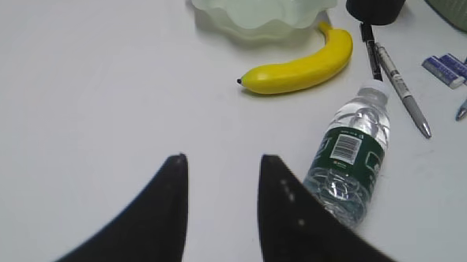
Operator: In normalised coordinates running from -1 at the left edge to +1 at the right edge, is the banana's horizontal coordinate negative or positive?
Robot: Positive
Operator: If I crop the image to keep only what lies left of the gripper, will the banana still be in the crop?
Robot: No
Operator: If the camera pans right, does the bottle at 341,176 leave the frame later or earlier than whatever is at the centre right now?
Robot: Later
